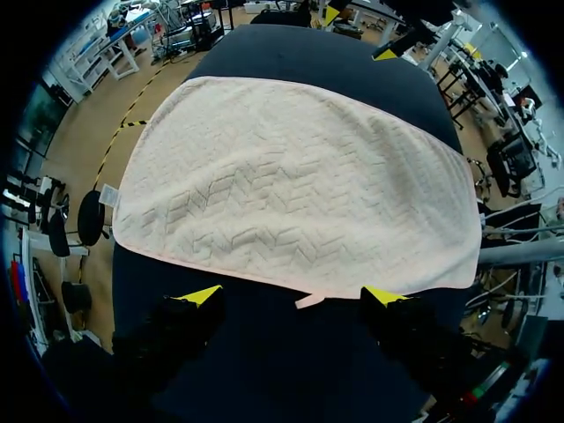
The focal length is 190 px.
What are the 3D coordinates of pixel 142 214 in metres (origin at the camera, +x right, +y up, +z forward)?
(-0.209, 0.005, 0.205)

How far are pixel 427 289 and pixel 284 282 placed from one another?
9.30 inches

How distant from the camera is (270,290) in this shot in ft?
0.69

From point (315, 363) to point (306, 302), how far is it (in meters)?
0.10

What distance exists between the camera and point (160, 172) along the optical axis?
0.22m

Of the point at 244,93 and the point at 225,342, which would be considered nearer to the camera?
the point at 225,342

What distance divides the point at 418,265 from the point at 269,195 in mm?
242

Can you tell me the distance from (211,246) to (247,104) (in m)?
0.22

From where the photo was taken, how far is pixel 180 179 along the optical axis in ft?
0.72

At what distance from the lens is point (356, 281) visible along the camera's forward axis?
0.21 meters

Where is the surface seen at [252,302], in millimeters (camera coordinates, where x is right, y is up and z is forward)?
(-44, -101, 205)

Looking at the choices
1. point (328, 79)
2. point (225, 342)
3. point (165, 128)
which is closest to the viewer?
point (225, 342)

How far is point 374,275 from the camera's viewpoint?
8.63 inches

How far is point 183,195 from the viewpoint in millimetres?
214

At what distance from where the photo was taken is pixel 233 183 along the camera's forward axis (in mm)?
224

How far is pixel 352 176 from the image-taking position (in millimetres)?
242

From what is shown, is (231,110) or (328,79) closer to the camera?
(231,110)

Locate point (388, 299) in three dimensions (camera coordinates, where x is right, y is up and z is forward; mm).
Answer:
(50, -41, 78)

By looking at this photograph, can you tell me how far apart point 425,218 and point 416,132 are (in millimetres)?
174

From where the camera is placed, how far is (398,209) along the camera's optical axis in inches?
9.52

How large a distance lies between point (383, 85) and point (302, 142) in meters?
0.28

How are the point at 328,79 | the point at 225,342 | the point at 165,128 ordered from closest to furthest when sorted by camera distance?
the point at 225,342
the point at 165,128
the point at 328,79
